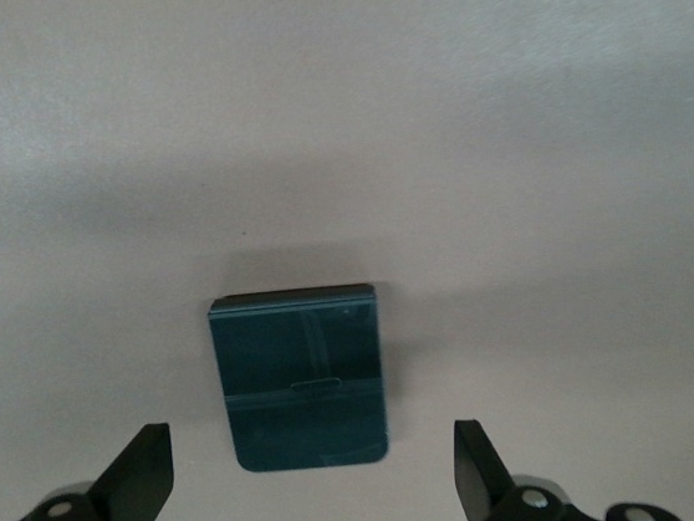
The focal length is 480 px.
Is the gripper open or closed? The gripper is open.
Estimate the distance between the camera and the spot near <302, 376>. Roughly 209 millimetres.
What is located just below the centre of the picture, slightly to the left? A glossy, dark teal, box-like object.
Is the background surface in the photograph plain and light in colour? Yes, it is plain and light grey.
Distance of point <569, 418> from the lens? I'd estimate 233 millimetres.
